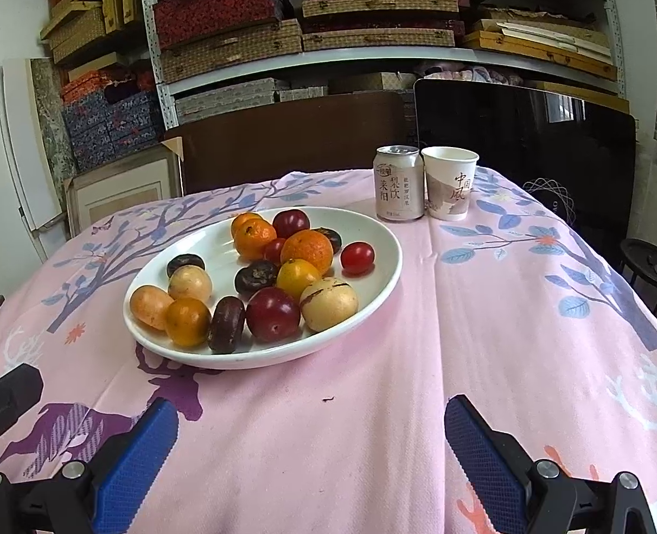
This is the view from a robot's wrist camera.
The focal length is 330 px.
Query: Taking depth into account, what's the distance between the dark screen at (x=528, y=147) and the paper cup at (x=449, y=183) in centimeters?
Result: Roughly 87.1 centimetres.
Query: Taking depth into account, what's the distance between pixel (x=588, y=303) and the drink can at (x=399, y=183) in centimeters?
Result: Roughly 25.3 centimetres.
Query: Taking depth into account, what's the distance between pixel (x=491, y=67) and pixel (x=267, y=101) in centimeters?
Result: Roughly 88.8 centimetres.
Query: Taking depth into account, what's the distance between pixel (x=262, y=58) and pixel (x=183, y=260) in centimeters?
Result: Roughly 100.1 centimetres.
Query: Taking depth into account, what's the distance between pixel (x=236, y=30) and pixel (x=100, y=122) in centimeters?
Result: Roughly 76.9 centimetres.
Query: Need the camera-distance difference: the dark screen at (x=528, y=147) minus the drink can at (x=399, y=183). Report lengths in centimeters.
Result: 57.3 centimetres behind.
